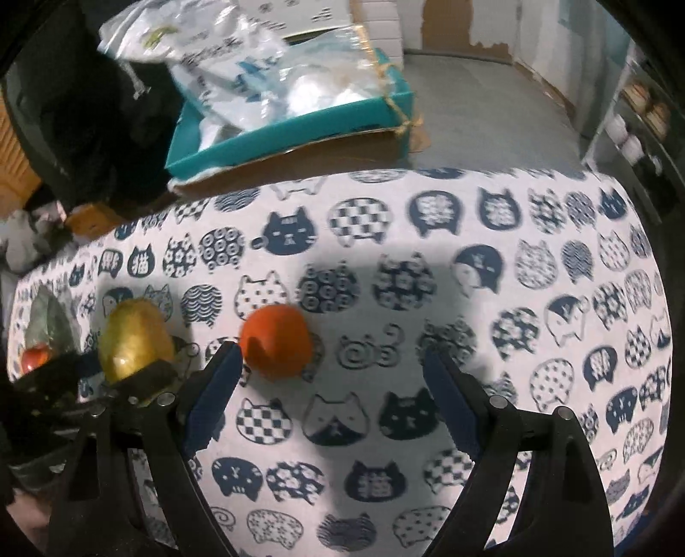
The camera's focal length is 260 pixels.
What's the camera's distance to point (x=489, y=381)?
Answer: It's 140 millimeters away.
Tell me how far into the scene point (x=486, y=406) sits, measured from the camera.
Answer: It's about 68 millimeters away.
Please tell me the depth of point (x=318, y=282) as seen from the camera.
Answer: 178 millimeters.
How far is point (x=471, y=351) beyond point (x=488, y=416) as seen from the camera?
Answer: 84 millimeters, approximately.
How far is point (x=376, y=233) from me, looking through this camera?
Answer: Its depth is about 174 millimeters.
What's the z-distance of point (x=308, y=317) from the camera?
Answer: Looks like 175 millimeters.
